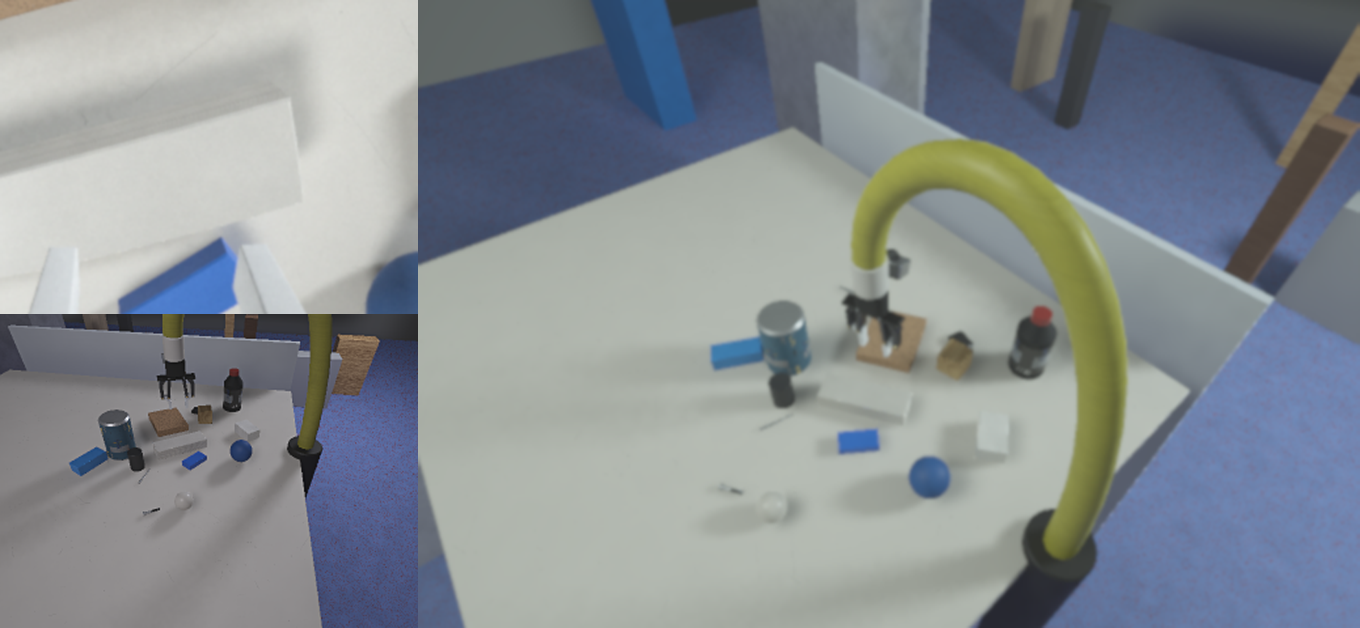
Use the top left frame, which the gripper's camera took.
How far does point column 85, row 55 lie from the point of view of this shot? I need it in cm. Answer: Around 19.1 cm
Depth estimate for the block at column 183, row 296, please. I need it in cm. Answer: Around 22.8 cm
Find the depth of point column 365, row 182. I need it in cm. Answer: Around 24.1 cm
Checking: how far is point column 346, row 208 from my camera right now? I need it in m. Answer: Around 0.244 m
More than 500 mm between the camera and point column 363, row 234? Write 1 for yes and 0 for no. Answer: 0
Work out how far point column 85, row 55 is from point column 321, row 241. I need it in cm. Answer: Around 14.5 cm
